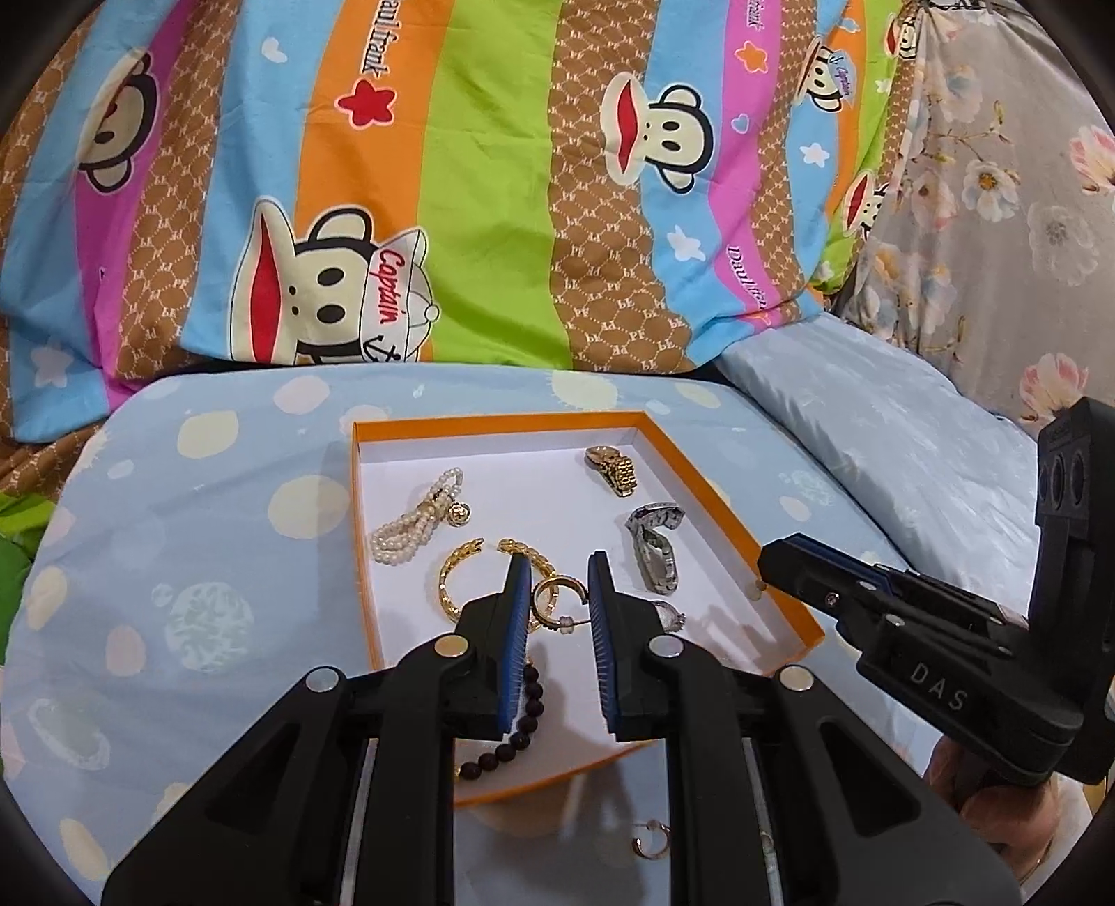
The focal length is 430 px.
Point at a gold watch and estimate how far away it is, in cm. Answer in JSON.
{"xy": [613, 470], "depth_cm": 28.3}
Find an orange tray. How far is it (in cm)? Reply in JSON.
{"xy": [700, 486], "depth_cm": 26.5}
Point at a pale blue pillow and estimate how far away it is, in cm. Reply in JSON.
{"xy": [891, 447], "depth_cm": 38.6}
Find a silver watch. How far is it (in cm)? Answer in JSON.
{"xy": [655, 549], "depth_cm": 23.7}
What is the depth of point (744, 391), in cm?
46.7
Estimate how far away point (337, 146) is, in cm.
30.1
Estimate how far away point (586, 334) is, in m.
0.436
